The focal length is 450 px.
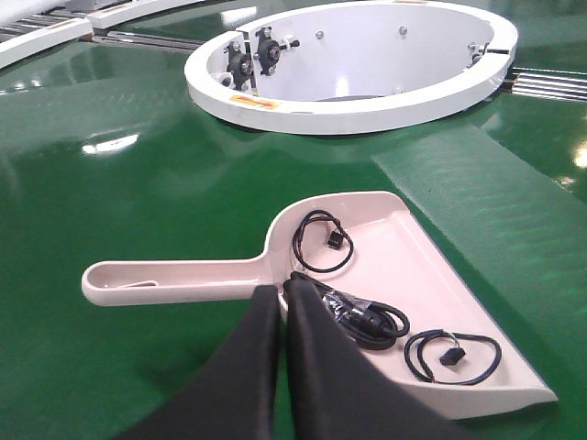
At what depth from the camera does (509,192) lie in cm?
48.3

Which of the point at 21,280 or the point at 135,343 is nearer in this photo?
the point at 135,343

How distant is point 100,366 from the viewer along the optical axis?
35.8 centimetres

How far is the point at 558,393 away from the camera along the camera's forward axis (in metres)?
0.30

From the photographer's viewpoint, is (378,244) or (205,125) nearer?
(378,244)

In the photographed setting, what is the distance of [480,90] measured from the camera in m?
0.65

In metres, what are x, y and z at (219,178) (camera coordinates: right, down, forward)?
(-0.075, -0.029, 0.571)

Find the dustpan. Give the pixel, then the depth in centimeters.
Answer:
[385,275], 40.2 centimeters

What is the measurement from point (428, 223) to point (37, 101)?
0.76 meters

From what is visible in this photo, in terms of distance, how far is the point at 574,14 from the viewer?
973 millimetres

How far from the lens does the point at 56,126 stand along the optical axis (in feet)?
2.47

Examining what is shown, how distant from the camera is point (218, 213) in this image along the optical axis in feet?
1.68

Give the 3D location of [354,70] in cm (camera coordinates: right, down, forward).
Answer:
(18.9, -33.1, 114.4)

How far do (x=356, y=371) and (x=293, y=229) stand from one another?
336 mm

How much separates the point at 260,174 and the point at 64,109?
1.483 ft

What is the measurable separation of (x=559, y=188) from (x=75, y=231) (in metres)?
0.52

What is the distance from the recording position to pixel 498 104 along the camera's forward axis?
652mm

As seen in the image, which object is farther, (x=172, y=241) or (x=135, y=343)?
(x=172, y=241)
